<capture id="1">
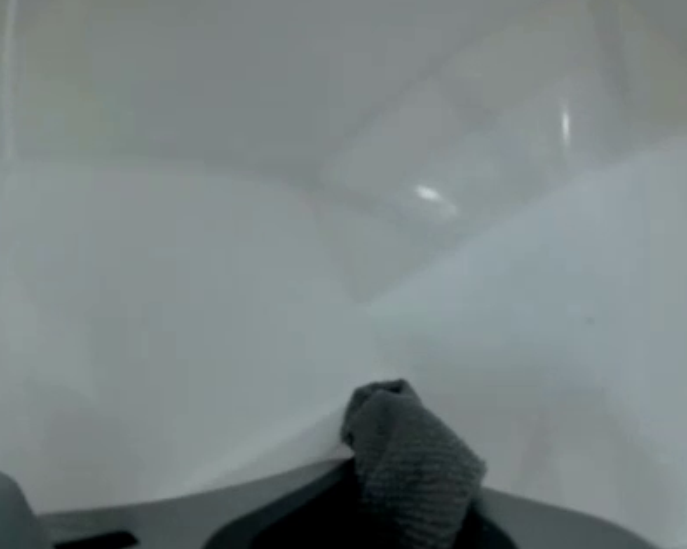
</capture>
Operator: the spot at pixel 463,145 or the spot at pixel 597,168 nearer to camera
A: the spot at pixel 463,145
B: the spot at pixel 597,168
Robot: B
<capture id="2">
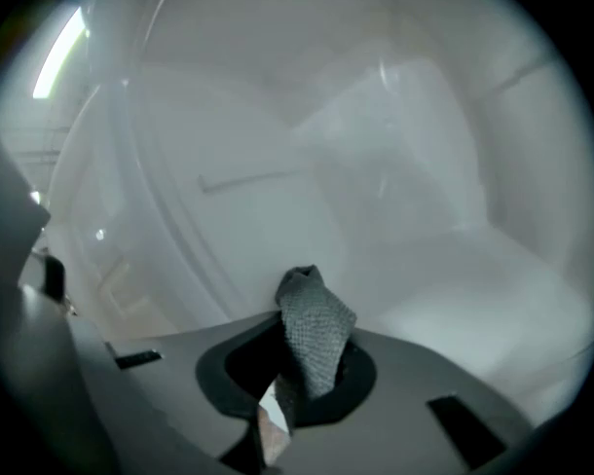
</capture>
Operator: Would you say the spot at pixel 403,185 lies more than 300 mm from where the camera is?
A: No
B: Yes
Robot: A
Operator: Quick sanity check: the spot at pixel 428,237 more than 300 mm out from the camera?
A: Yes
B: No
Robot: B
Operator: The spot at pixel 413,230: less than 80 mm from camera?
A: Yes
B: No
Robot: B
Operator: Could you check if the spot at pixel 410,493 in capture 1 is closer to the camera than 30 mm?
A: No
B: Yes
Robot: A
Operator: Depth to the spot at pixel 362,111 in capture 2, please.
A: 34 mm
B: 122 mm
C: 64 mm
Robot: B
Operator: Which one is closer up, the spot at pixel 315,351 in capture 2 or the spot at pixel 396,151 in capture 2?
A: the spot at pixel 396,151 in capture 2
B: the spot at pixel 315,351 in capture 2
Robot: B
